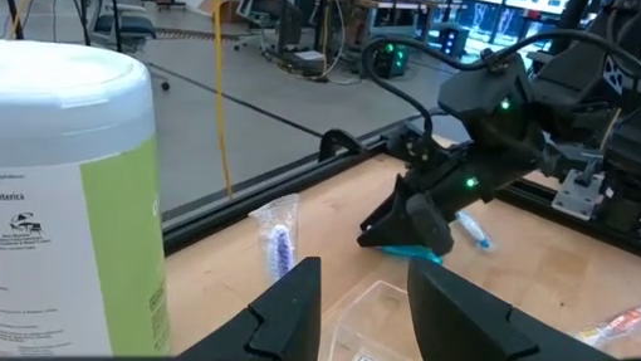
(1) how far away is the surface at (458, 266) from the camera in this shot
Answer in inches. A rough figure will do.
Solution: 18 in
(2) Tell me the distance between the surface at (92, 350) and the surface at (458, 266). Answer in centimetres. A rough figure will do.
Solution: 36 cm
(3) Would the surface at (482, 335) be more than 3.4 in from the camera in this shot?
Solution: No
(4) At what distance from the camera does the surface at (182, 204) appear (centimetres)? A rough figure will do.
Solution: 210 cm
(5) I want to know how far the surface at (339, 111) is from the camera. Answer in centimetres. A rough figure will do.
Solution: 375 cm
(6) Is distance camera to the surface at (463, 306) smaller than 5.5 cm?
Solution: No
